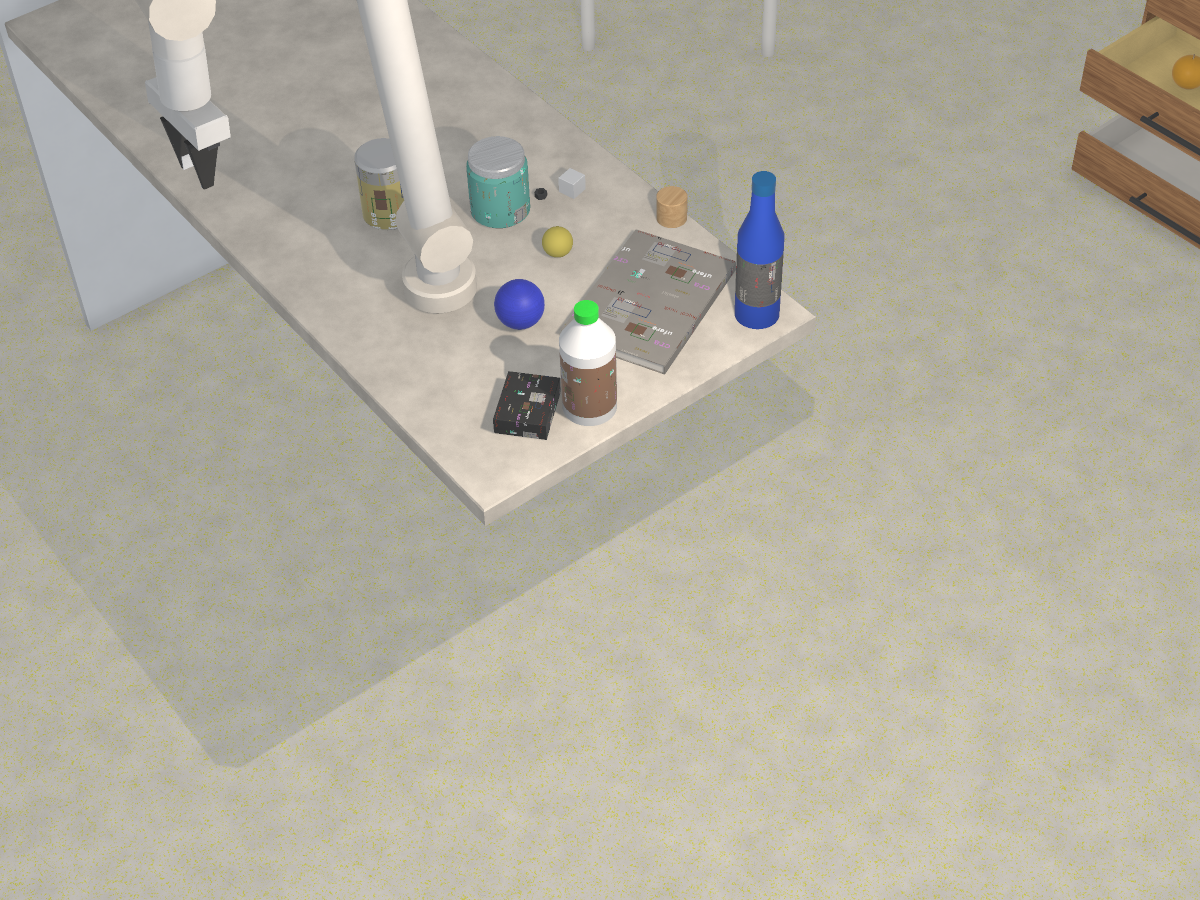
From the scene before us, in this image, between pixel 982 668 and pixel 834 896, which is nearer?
pixel 834 896

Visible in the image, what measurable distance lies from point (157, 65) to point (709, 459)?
4.600 ft

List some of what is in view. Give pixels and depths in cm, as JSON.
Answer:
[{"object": "bottle", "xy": [759, 258], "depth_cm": 244.9}, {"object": "ball", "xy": [557, 241], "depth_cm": 261.3}]

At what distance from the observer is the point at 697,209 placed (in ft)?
12.238

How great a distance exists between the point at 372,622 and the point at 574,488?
1.390 feet

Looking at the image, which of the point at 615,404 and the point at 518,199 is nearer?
the point at 615,404

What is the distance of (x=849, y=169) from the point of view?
3.801 meters

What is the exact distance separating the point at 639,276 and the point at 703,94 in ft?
4.847

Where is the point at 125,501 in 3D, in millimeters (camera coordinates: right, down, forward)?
(-803, 87, 3257)

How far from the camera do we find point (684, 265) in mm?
2605

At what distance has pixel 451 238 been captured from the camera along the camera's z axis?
249.5 centimetres

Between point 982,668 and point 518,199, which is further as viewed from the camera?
point 982,668

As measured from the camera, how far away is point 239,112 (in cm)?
287.8

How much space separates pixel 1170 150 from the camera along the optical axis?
12.474ft

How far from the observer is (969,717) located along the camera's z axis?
2926mm

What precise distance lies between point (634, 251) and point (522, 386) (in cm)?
30.1

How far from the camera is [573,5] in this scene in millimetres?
4195

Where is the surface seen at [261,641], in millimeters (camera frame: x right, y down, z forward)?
(-537, 304, 3052)
